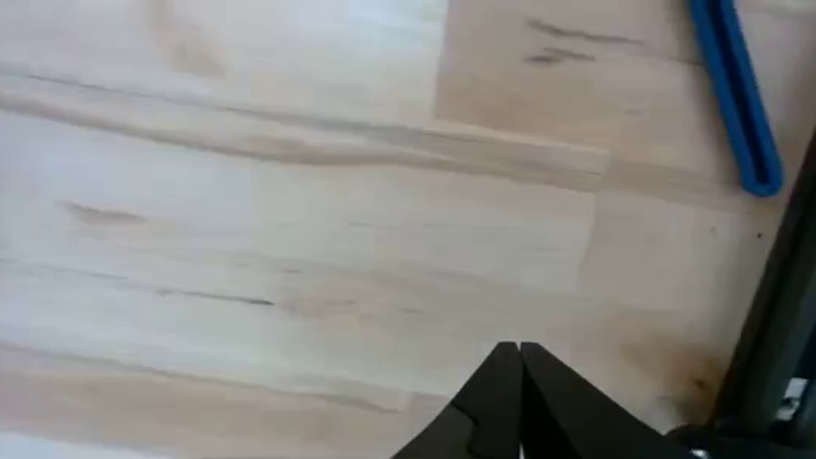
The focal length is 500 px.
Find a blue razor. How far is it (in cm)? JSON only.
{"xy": [735, 83], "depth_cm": 13.5}
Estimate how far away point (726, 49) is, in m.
0.133
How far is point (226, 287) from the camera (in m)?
0.158
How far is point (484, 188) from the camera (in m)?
0.147
